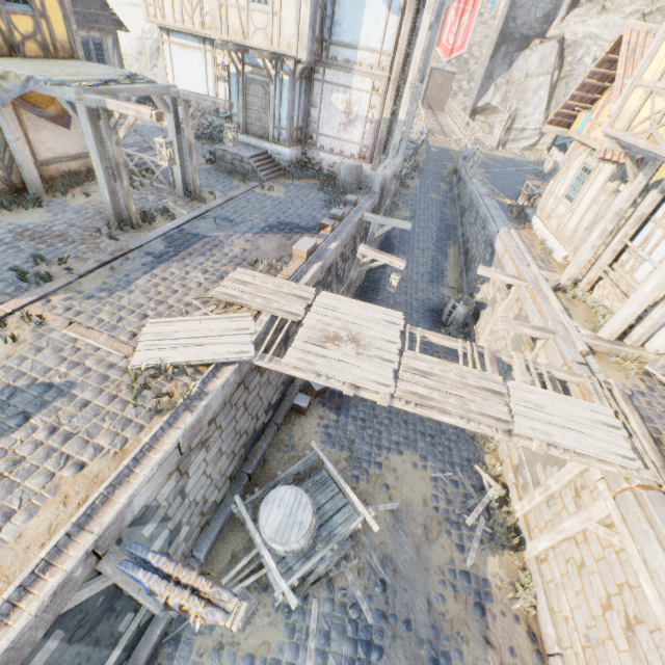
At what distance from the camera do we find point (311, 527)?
5668 millimetres

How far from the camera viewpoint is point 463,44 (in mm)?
36438

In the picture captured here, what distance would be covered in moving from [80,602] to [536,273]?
12.5 m

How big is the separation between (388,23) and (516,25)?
39558 mm

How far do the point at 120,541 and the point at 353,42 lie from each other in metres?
15.7

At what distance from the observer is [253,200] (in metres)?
11.8

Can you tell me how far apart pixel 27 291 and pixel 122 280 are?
1641mm

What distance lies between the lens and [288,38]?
11680 millimetres

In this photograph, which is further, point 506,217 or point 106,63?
point 106,63

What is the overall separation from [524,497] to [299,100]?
15506 mm

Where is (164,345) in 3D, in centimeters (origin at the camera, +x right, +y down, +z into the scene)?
(-304, 24, 603)

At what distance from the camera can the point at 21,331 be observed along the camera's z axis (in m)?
5.87

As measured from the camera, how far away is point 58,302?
21.5 feet

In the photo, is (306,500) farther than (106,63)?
No

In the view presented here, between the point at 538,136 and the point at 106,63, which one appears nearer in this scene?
the point at 106,63

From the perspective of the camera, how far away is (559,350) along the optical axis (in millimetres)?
7977

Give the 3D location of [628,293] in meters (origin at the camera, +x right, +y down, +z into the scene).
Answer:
(7.65, -1.01, 8.60)

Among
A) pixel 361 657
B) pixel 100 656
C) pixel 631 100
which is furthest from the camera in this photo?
pixel 631 100

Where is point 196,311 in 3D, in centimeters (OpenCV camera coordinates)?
(-285, -45, 700)

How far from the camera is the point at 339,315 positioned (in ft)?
23.6

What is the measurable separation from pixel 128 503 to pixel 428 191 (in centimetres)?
2220

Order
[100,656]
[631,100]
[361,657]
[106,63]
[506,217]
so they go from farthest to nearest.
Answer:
[106,63] > [506,217] > [631,100] > [361,657] > [100,656]

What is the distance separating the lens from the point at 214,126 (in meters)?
16.3
